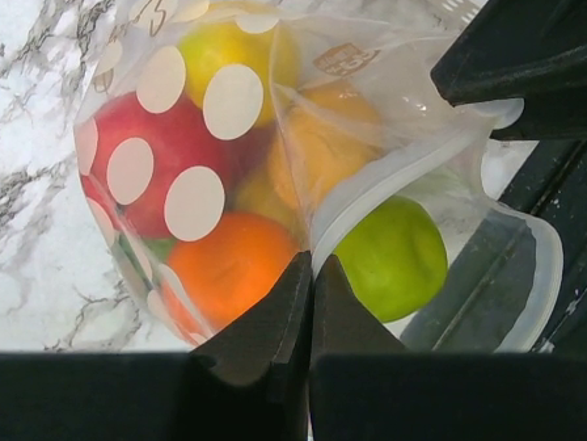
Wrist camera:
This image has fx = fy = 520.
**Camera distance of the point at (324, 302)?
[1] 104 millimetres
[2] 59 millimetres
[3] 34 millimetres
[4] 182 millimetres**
[1]

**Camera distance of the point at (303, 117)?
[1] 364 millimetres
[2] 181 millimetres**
[2]

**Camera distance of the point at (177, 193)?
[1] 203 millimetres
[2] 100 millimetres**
[1]

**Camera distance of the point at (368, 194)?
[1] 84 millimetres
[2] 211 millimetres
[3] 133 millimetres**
[3]

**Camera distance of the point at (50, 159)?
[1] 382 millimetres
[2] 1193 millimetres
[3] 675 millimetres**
[1]

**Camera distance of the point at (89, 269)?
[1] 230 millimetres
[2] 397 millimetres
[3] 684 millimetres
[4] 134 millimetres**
[2]

